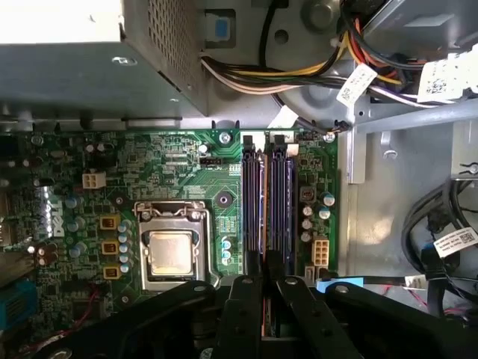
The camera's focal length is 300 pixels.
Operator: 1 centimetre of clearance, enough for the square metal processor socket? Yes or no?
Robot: no
